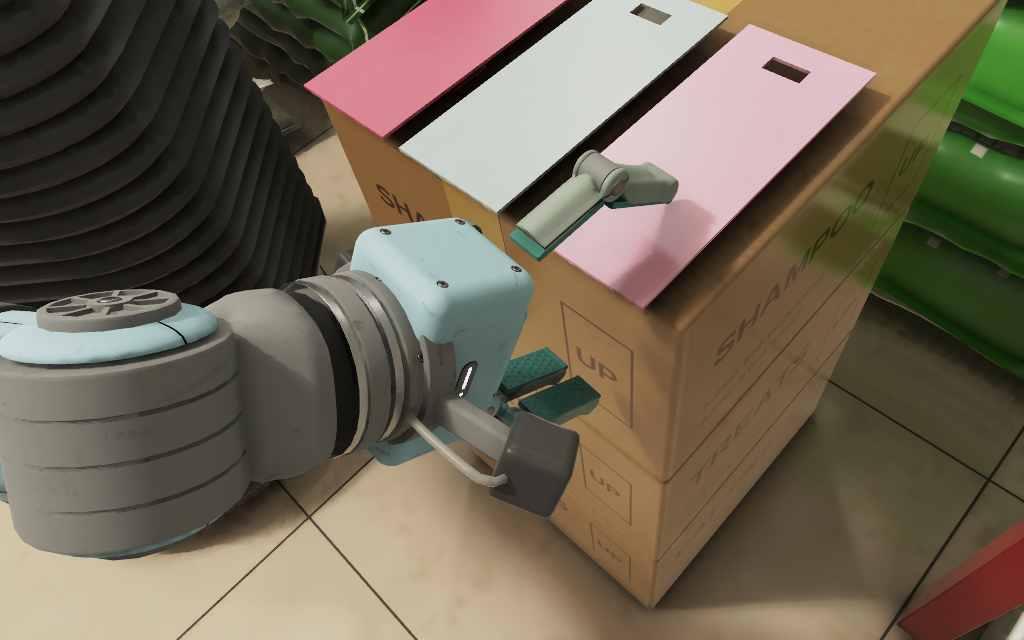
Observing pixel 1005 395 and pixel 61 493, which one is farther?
pixel 1005 395

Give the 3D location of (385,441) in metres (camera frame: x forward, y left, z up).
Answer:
(0.270, 0.047, -0.046)

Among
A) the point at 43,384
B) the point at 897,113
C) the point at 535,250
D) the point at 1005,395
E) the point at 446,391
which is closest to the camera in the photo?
the point at 43,384

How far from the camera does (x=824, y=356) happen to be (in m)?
0.733

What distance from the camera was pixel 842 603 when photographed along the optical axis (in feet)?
2.658

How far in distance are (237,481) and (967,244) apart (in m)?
0.872

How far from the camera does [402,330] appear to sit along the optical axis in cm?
24.1

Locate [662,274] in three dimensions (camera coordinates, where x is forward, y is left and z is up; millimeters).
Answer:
(336, -70, 21)

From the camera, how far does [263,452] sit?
0.724ft

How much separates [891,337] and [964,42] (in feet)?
2.074

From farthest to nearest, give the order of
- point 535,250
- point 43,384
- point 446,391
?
point 535,250 → point 446,391 → point 43,384

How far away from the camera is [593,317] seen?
40.2cm

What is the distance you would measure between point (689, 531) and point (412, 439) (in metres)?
0.520

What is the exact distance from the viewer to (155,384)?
0.182 metres

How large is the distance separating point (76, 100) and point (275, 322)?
408 millimetres

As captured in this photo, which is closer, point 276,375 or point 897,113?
point 276,375

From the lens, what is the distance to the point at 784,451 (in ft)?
3.006

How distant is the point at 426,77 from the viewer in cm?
44.2

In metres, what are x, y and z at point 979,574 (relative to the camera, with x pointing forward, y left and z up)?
(0.609, -0.395, -0.215)

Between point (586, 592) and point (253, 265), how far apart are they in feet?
1.738

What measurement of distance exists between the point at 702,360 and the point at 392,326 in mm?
211

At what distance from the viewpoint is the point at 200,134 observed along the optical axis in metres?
0.643

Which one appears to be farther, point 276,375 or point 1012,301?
point 1012,301
